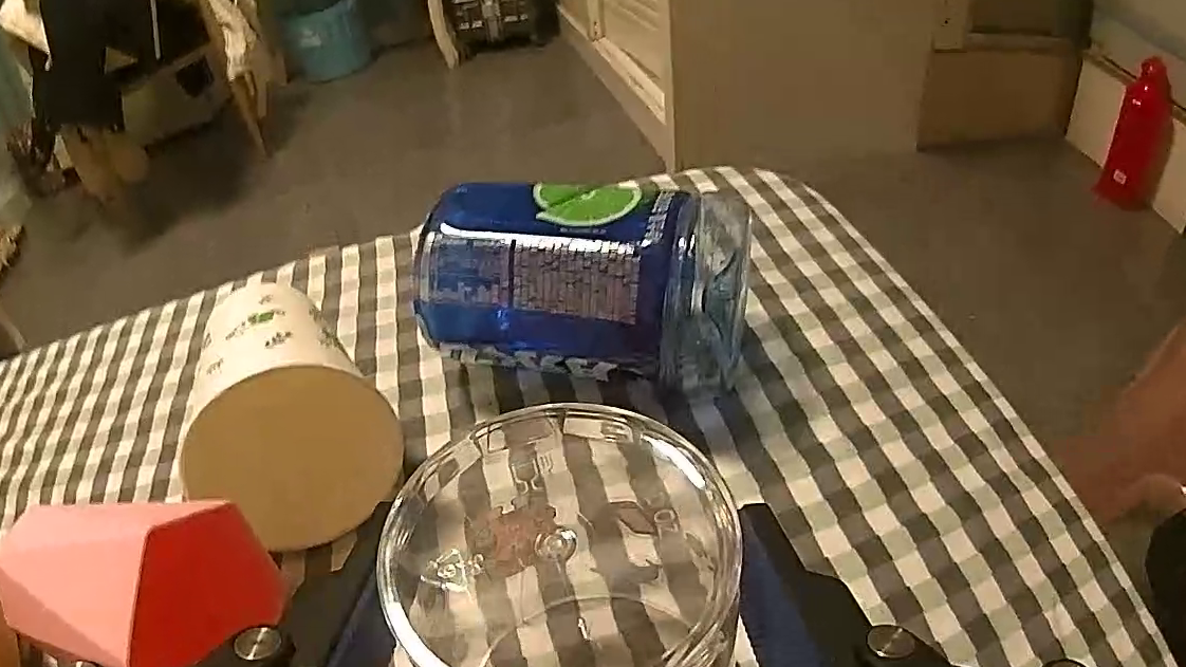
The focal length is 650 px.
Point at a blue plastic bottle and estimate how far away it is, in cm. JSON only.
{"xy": [633, 274], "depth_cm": 19.4}
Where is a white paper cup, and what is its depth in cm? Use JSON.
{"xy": [292, 437], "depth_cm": 17.6}
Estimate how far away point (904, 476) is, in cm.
19.5
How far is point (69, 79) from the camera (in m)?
1.081
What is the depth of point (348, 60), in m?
2.149
